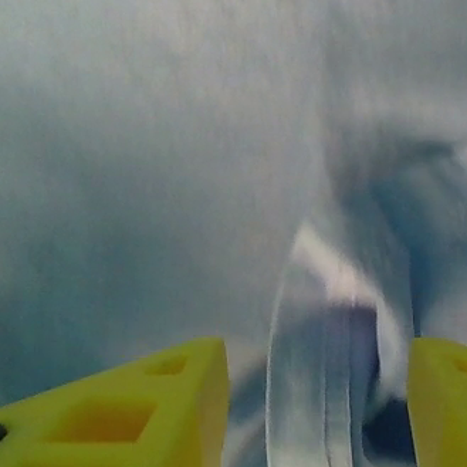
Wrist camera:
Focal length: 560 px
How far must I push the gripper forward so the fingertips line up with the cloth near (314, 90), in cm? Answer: Close to 11.1 centimetres.
